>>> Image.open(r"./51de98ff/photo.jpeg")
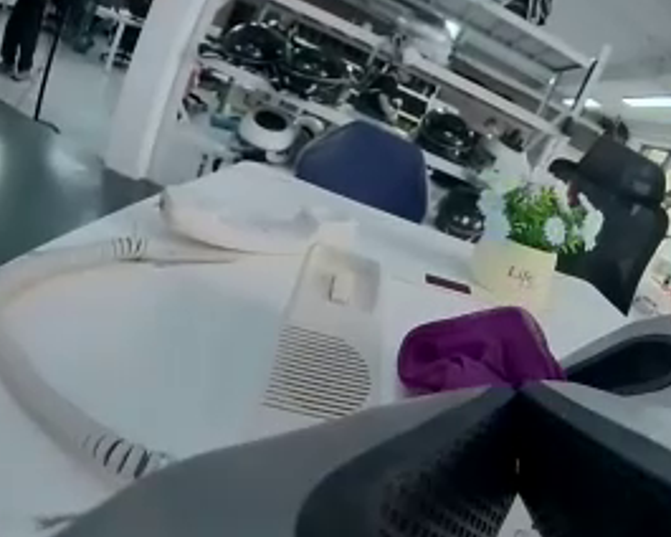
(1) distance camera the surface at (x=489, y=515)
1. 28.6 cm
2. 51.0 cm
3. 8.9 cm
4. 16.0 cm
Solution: 3.
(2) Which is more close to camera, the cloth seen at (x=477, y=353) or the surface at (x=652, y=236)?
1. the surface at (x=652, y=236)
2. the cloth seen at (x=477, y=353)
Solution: 2.
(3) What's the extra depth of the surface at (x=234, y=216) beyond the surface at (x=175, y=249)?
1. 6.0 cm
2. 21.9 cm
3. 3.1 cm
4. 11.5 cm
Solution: 4.
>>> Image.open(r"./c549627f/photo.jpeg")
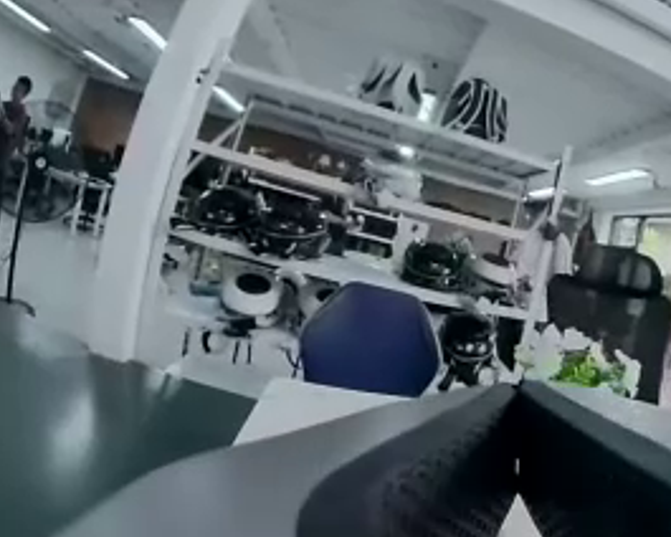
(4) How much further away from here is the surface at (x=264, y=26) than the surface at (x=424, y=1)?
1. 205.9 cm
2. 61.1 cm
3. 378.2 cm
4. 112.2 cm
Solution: 4.
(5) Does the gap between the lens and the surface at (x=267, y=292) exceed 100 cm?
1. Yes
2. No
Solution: 1.
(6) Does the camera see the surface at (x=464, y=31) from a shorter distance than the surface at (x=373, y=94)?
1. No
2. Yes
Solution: 1.
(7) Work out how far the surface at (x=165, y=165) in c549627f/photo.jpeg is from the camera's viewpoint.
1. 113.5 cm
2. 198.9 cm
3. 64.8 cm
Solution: 2.
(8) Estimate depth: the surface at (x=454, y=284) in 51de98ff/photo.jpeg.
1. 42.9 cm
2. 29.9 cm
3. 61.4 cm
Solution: 2.
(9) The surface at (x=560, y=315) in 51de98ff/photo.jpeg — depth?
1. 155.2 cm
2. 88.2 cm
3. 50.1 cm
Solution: 3.
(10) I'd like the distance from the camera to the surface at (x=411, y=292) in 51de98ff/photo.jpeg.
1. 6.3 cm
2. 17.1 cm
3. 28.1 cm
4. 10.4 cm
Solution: 3.
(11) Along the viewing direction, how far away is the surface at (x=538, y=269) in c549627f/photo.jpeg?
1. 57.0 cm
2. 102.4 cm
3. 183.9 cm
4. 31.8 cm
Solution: 3.
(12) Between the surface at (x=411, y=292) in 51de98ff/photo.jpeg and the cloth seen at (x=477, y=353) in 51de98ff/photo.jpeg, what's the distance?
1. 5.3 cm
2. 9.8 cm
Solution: 2.
